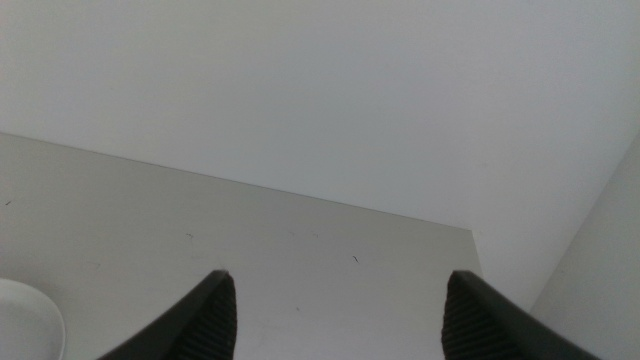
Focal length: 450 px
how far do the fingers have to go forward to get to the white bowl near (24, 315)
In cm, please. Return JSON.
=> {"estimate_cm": 24.7}
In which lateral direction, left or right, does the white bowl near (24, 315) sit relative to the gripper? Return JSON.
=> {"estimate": "left"}
